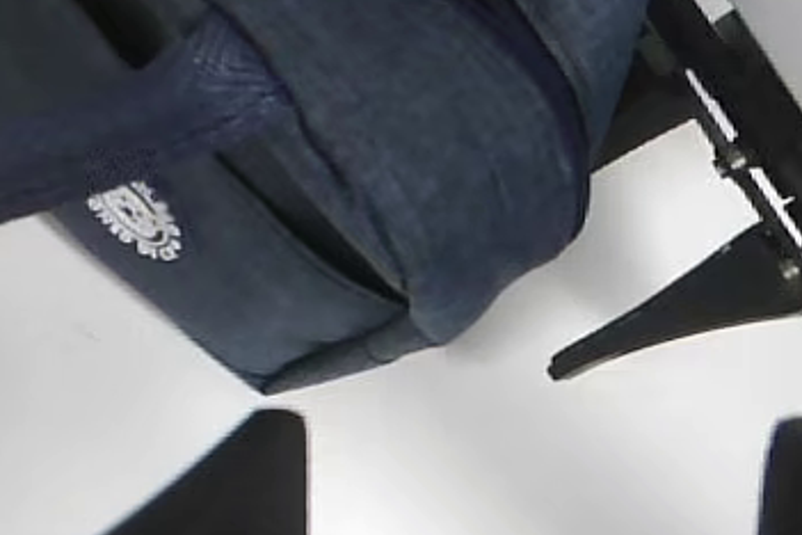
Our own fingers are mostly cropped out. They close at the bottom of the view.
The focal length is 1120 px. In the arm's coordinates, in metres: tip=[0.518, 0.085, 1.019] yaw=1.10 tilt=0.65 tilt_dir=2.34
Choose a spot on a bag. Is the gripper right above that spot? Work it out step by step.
Bag: at (364, 51)
Going straight down, the gripper lands at: (339, 501)
Offset right in the picture ≈ -0.017 m (measured parallel to the ground, though from here the point appears right of the landing spot)
Offset up in the picture ≈ 0.071 m
Picture right, in the arm's axes = (cos(yaw), sin(yaw)) = (cos(1.10), sin(1.10)) = (0.454, 0.891)
Picture up, in the arm's axes = (-sin(yaw), cos(yaw)) = (-0.891, 0.454)
Move = offset right × picture right + offset up × picture up = -0.017 × (0.454, 0.891) + 0.071 × (-0.891, 0.454) = (-0.071, 0.017) m
Goal = tip + move = (0.518, 0.085) + (-0.071, 0.017) = (0.447, 0.102) m
Length of the move = √((-0.071)² + 0.017²) = 0.073 m
Lined up (within 0.02 m)? 0.073 ≥ 0.02, so no
